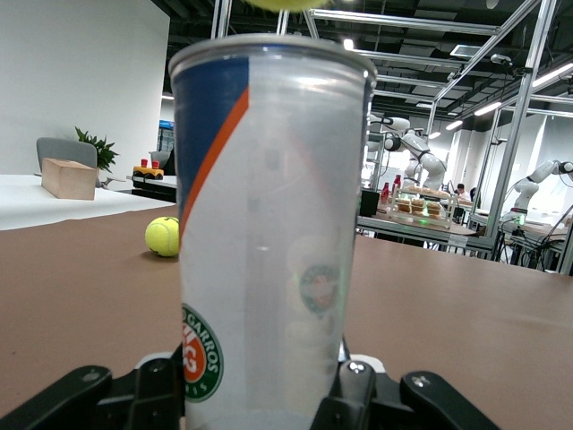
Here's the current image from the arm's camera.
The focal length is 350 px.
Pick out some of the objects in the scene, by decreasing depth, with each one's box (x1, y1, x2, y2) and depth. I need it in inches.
brown wooden block: [42, 158, 97, 200]; 37.8 in
yellow tennis ball: [145, 217, 179, 257]; 21.7 in

